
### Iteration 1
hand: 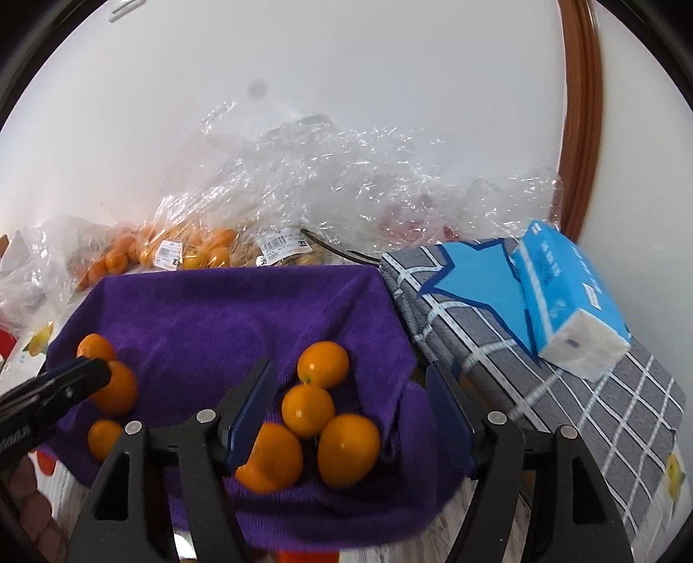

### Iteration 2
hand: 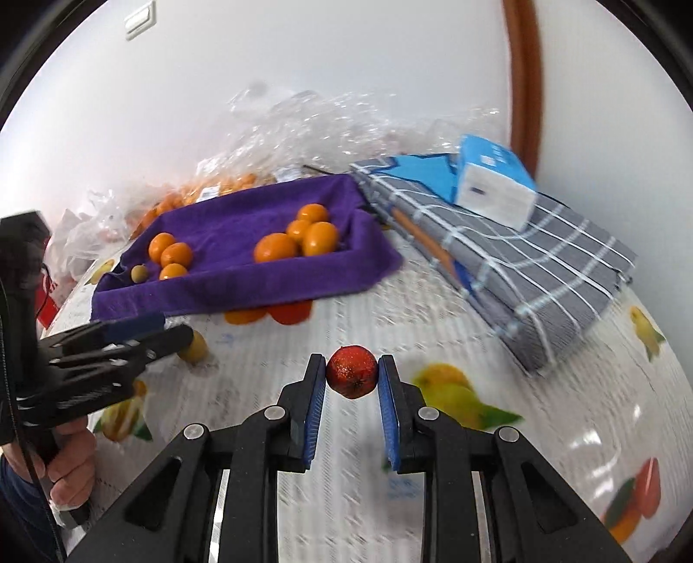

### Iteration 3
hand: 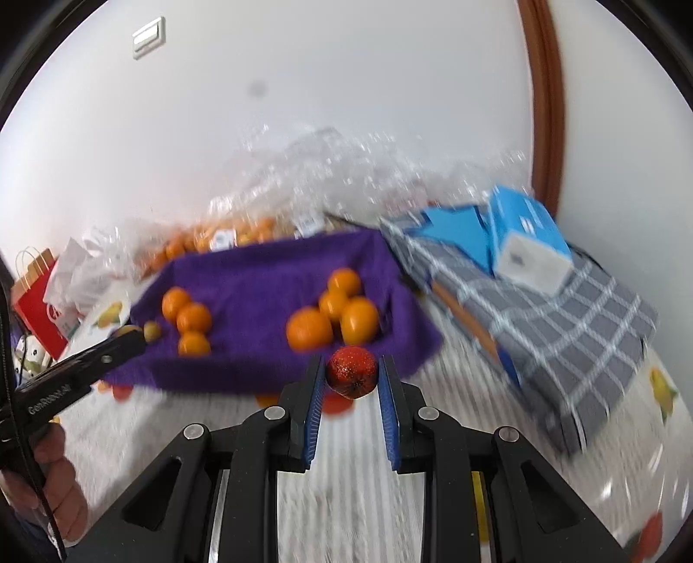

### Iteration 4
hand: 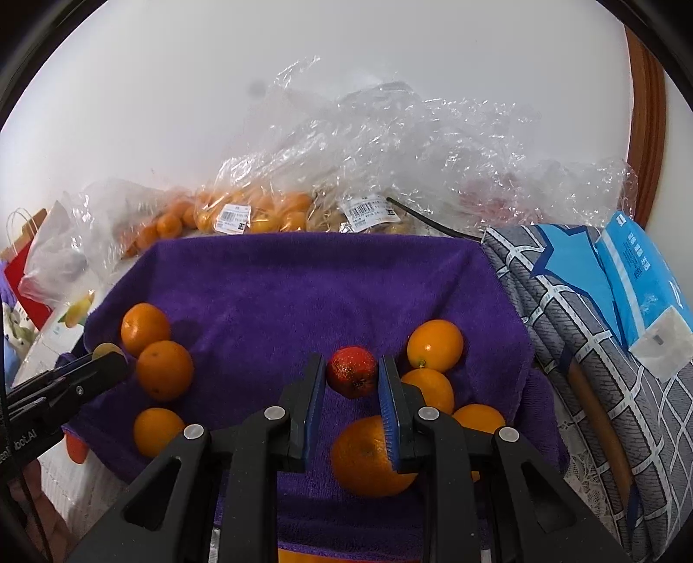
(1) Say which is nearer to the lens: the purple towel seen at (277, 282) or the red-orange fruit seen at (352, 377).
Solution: The red-orange fruit.
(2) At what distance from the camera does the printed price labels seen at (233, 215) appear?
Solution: Approximately 29 cm.
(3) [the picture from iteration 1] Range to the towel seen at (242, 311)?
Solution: Approximately 23 cm.
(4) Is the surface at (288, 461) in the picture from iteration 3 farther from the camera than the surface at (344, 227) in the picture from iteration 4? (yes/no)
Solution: No.
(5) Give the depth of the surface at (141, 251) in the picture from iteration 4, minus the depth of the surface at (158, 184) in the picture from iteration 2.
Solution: -18 cm.
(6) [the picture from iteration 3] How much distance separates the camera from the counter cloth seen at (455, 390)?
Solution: Approximately 19 cm.
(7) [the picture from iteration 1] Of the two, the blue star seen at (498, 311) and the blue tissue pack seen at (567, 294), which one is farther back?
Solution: The blue star.
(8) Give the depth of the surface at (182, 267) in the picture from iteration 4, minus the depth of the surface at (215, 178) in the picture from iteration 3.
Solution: -21 cm.
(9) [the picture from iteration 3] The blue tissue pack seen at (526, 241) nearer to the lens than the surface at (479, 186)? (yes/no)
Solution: Yes.
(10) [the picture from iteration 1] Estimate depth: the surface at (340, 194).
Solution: Approximately 32 cm.
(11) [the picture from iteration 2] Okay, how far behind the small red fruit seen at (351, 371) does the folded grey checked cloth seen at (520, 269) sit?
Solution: Approximately 7 cm.
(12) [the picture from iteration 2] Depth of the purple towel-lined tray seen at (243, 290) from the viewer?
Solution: Approximately 21 cm.
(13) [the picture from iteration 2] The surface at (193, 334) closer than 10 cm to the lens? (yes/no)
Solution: No.
